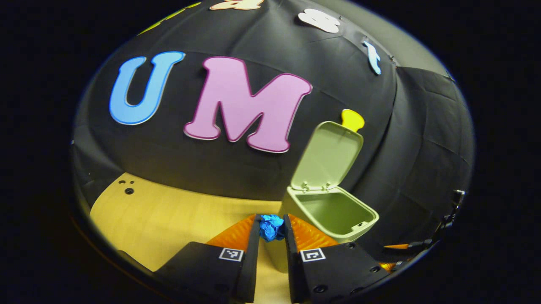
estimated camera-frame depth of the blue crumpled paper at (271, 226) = 117 millimetres.
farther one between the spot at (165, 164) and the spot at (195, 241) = The spot at (165, 164).
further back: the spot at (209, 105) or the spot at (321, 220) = The spot at (321, 220).
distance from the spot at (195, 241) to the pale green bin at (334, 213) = 475 millimetres.
